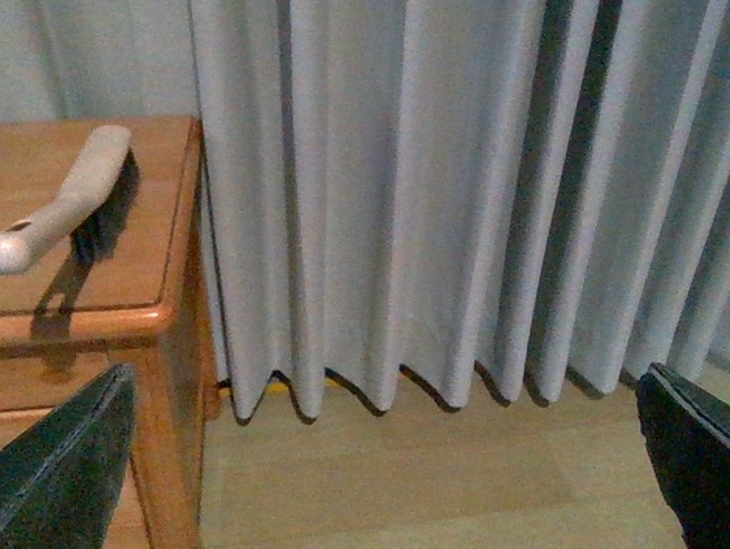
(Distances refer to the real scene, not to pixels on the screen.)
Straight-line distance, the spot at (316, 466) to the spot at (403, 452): one hundred thirty-seven millimetres.
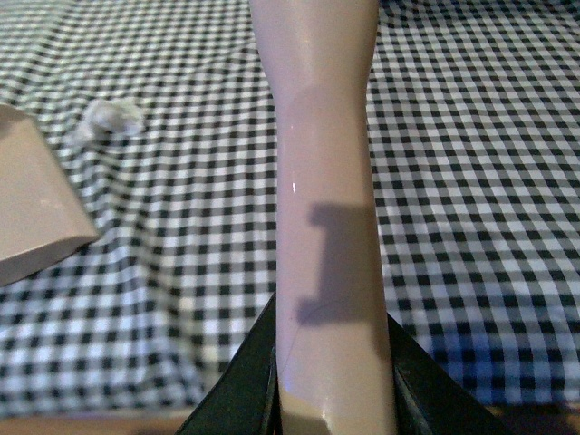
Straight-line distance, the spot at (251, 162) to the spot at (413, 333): two hundred thirty millimetres.
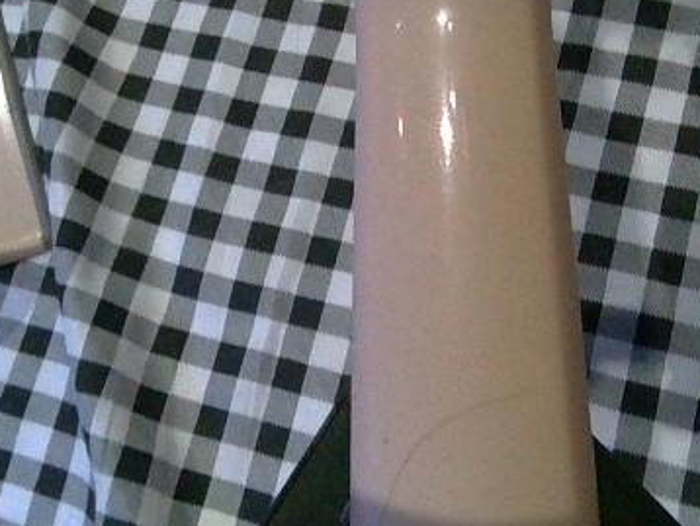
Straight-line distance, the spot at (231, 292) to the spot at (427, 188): one hundred eighty-eight millimetres.
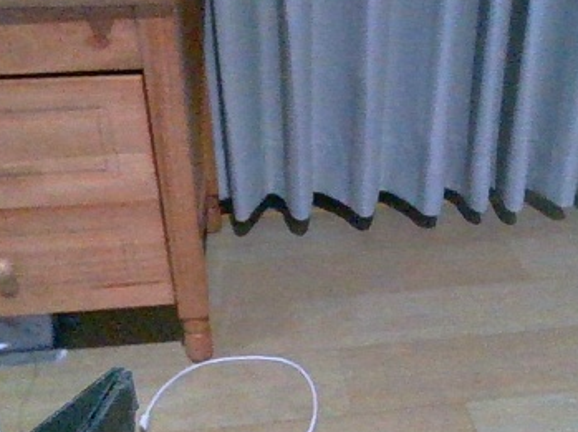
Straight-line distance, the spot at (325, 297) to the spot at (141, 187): four hundred eleven millimetres.
